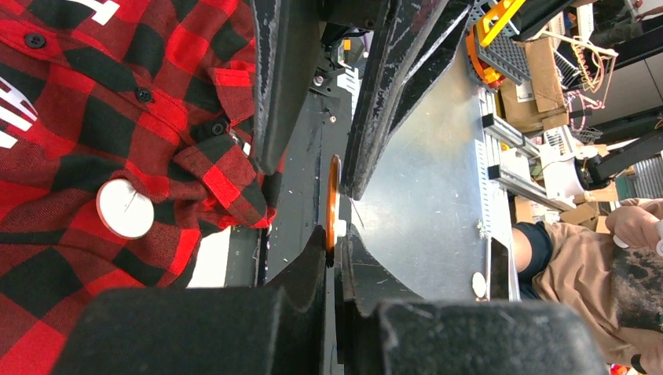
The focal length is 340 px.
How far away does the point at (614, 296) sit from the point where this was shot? roughly 32.4 inches
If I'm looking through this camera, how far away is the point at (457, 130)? roughly 26.7 inches
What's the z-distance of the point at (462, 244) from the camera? roughly 23.4 inches
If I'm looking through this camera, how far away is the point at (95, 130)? roughly 10.1 inches
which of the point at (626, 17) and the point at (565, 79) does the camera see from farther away the point at (626, 17)
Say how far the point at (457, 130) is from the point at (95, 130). roughly 23.9 inches
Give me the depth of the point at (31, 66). roughly 10.2 inches
